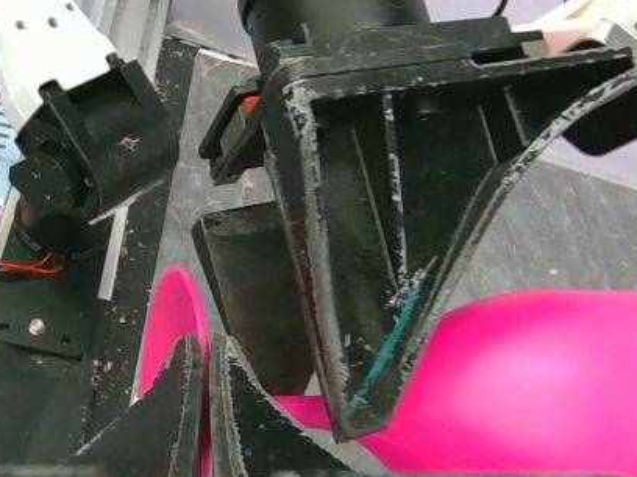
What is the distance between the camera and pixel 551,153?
It's about 0.84 m away.

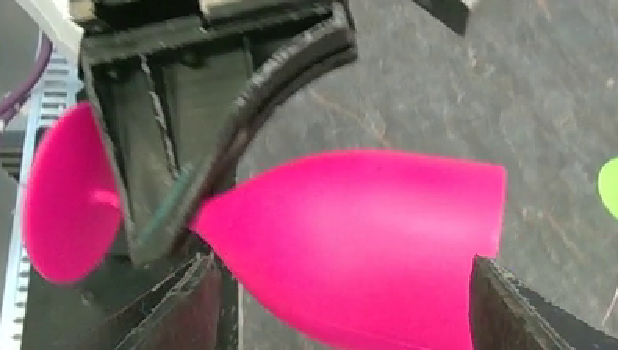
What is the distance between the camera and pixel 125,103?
It's about 0.26 m away.

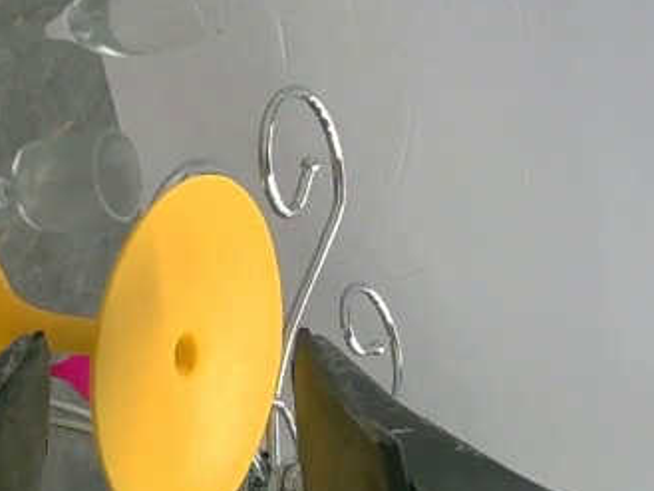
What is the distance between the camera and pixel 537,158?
It's about 0.81 m away.

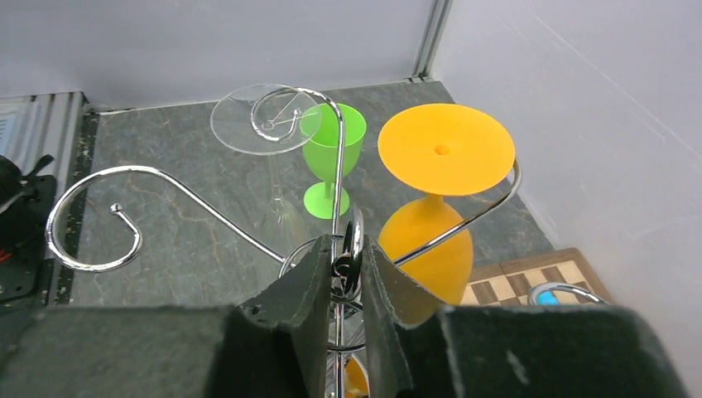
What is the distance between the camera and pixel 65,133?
It's about 0.61 m away.

